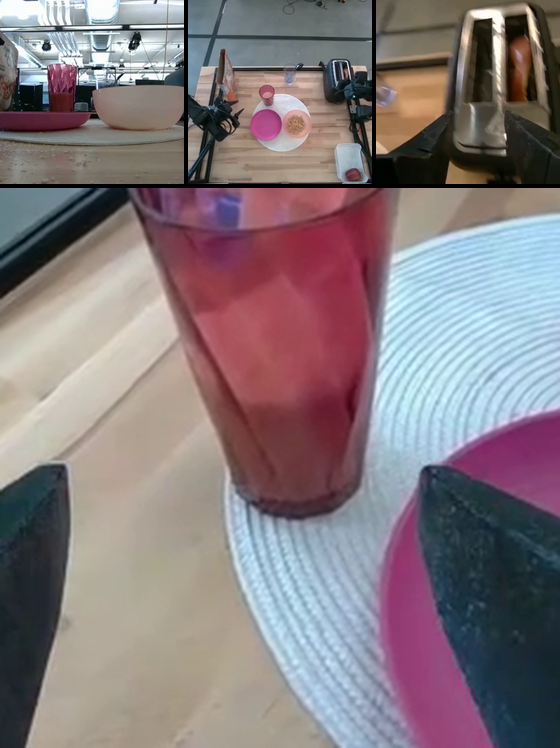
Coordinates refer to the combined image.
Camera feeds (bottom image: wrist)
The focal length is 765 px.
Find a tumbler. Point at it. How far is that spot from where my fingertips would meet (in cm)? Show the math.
Where the fingertips would meet: at (246, 498), depth ≈ 11.0 cm
Tumbler: at (267, 288), depth ≈ 23.4 cm
Forward = object depth - fingertip depth = 23.4 - 11.0 = 12.4 cm
Right of the fingertips ≈ 1.8 cm
Down from the fingertips ≈ -4.3 cm
Total distance = √(forward² + right² + down²) = √(12.4² + 1.8² + (-4.3)²) = 13.2 cm
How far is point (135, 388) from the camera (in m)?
0.412
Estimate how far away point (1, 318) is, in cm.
48.0
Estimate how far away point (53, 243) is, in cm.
51.9
